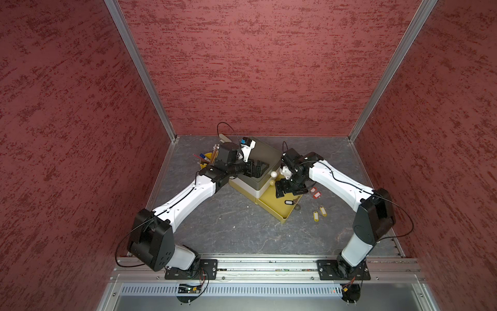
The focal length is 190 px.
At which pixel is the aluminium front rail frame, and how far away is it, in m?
(237, 276), 0.744 m
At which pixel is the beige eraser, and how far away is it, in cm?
(221, 137), 118.4 cm
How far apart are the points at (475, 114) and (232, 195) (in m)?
0.94
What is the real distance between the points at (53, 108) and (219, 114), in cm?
71.6
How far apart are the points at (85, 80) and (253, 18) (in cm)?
64.4
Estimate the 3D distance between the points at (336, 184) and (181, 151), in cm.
93.5
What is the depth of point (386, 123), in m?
0.97
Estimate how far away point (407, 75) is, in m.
0.83
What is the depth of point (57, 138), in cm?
53.1
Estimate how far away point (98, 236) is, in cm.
68.0
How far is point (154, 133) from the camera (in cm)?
105.8
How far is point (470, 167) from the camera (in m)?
0.59
